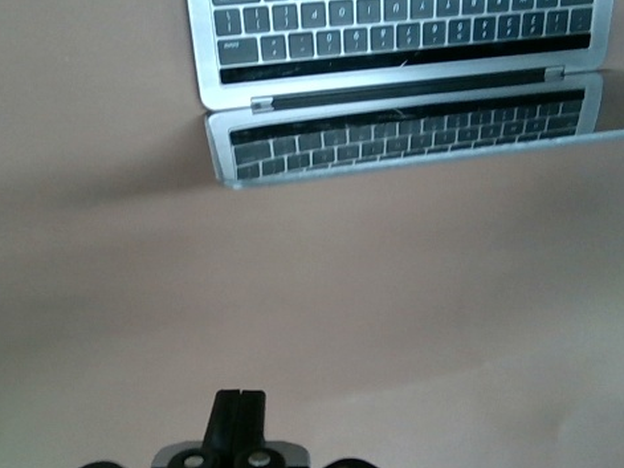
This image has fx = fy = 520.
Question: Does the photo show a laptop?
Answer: yes

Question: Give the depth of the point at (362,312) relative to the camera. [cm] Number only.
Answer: 43.4

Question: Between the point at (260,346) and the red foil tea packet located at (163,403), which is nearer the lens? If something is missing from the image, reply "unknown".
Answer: unknown

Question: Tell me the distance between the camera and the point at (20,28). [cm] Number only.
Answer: 29.9

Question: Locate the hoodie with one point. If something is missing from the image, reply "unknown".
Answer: unknown

